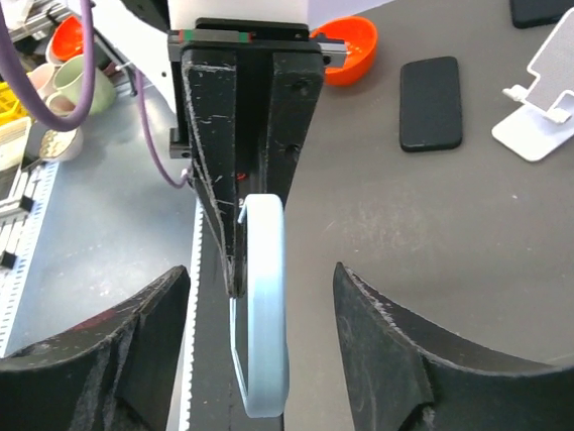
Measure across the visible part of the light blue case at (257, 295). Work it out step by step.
Physical size ~ 7.0 cm
Edge pixels: (254, 195), (262, 417)
Size in the image = sqrt((262 - 254)**2 + (417 - 195)**2) = 222 px
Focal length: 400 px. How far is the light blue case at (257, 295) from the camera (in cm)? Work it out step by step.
Distance = focal length * physical size / size in the image = 400 * 7.0 / 222 = 12.6 cm
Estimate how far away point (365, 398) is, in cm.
10.0
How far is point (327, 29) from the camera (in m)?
0.602
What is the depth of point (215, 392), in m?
0.463
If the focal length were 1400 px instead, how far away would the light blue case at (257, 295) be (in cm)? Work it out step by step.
Distance = focal length * physical size / size in the image = 1400 * 7.0 / 222 = 44.1 cm
